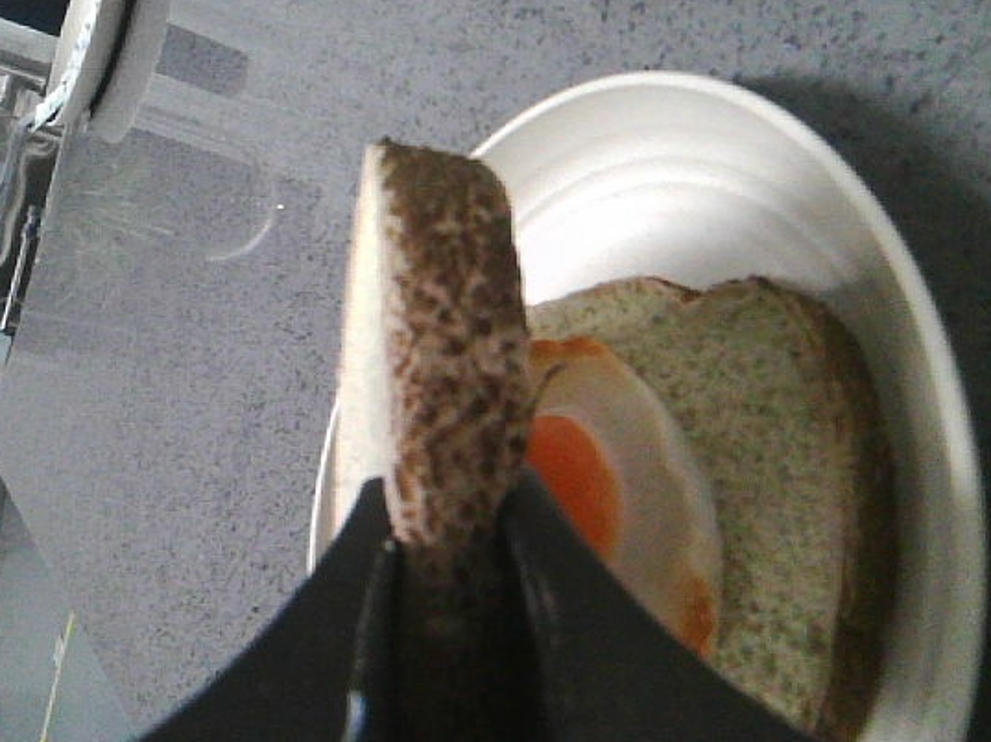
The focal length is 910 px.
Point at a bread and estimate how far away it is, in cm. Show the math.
Location: (761, 373)
Opposite edges: (662, 281), (878, 676)
Span in the image = √((878 - 662)² + (676 - 281)²) = 450 px
True span ≈ 8.0 cm
Depth = focal length × true span / span in the image = 910 × 8.0 / 450 = 16.2 cm
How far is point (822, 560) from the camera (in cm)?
14.6
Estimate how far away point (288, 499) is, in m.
0.348
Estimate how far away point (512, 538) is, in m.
0.094
